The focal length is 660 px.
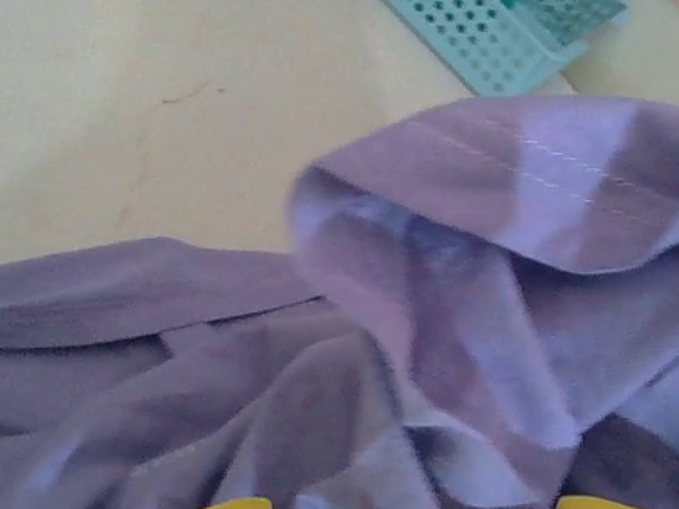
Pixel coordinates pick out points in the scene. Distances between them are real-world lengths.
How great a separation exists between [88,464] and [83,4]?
1.093 feet

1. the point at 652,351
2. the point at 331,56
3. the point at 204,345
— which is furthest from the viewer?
the point at 331,56

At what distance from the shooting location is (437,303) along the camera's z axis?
0.422 feet

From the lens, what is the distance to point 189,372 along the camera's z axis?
0.988 ft

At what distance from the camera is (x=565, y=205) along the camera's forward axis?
0.396ft

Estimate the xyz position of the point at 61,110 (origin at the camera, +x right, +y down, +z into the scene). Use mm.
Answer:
(-167, -87, 421)

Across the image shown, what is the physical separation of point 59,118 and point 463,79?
35.5 cm

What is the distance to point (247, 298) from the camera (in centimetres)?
38.5

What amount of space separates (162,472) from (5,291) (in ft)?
0.440

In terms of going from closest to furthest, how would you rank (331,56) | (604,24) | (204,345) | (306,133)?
(204,345)
(306,133)
(331,56)
(604,24)

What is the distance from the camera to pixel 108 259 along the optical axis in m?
0.366

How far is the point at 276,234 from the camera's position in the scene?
43.7 cm

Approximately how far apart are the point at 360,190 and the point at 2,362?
0.265 meters

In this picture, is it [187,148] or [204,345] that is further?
[187,148]

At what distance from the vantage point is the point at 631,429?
0.133m

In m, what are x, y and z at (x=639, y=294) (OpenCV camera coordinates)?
(0.057, 0.008, 0.121)

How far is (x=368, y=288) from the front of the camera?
0.123 metres

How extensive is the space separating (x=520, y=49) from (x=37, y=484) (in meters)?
0.484

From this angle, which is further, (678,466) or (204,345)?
(204,345)

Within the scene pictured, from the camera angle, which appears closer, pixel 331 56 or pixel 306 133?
pixel 306 133

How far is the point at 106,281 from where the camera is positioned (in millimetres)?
354

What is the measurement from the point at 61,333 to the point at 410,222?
25.6 cm

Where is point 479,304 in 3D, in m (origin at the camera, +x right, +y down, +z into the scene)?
(0.027, 0.010, 0.126)
